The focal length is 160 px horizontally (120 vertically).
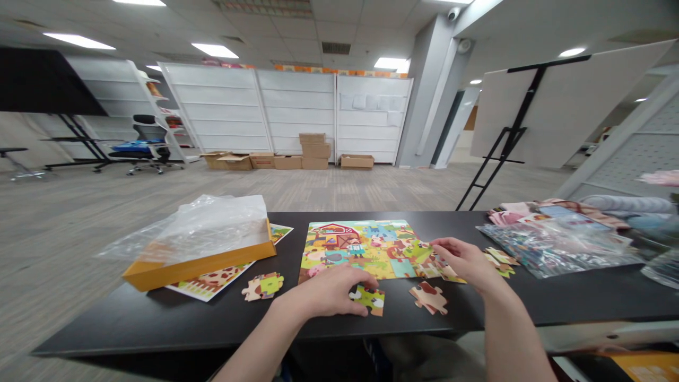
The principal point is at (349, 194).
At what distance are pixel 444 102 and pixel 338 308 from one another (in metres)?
3.341

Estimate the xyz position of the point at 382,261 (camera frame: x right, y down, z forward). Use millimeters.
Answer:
(75, 205, 377)

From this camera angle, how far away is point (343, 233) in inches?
18.28

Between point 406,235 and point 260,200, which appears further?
point 260,200

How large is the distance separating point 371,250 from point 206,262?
1.166ft

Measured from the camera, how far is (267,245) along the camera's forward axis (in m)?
0.361

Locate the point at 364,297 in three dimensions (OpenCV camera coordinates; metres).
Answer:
(0.026, 0.246, 0.296)

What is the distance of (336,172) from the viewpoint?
2.742 metres

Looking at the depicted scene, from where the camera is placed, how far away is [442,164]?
3.280 metres

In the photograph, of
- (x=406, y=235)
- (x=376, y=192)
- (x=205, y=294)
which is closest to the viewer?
(x=205, y=294)

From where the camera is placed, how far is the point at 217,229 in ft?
1.197

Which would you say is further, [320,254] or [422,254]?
[320,254]

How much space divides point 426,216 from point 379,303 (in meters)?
1.504

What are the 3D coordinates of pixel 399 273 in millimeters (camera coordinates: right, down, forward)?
(104, 222, 347)

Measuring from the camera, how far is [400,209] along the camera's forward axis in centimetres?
168.6

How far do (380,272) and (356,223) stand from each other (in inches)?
7.82

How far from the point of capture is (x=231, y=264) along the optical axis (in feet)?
1.156

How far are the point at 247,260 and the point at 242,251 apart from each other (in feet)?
0.103

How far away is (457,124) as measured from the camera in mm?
2810

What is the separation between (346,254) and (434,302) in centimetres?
19.8

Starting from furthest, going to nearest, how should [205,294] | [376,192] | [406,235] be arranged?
1. [376,192]
2. [406,235]
3. [205,294]

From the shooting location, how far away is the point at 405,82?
7.767 ft
